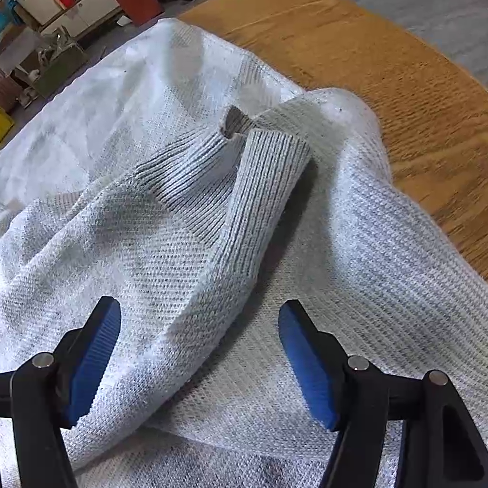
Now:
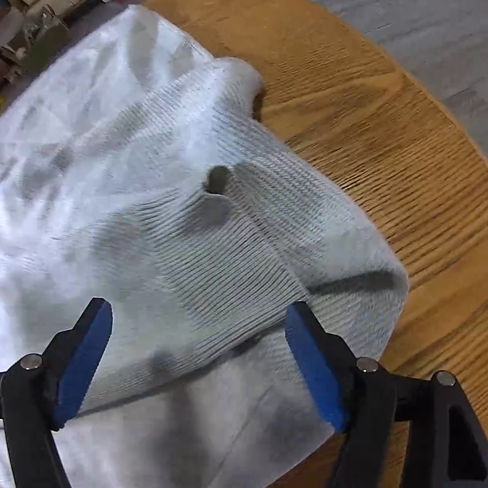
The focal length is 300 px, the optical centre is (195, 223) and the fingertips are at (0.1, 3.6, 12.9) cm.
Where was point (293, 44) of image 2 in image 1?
[397, 76]
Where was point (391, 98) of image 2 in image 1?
out of view
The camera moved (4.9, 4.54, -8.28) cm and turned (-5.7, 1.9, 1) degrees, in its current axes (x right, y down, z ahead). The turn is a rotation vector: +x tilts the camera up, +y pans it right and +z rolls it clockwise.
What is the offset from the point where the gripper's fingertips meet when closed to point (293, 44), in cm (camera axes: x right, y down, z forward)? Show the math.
Same point in image 1: (397, 76)
Lens distortion: too large to triangulate
Depth ≈ 24.4 cm
Right of the camera ≈ 9.6 cm
Down from the camera ≈ -17.6 cm
Offset = (right, down, depth) − fingertips = (9.6, -17.6, 24.4) − (0.1, 3.6, 12.9) = (9.5, -21.2, 11.5) cm
Is that point where the fingertips would close? no
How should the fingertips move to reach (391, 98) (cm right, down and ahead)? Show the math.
Same point in image 1: out of view, so can't triangulate
Depth ≈ 18.1 cm
Right of the camera ≈ 15.2 cm
Down from the camera ≈ -9.8 cm
Offset = (right, down, depth) − fingertips = (15.2, -9.8, 18.1) − (0.1, 3.6, 12.9) = (15.1, -13.4, 5.2) cm
Is that point where the fingertips would close? no
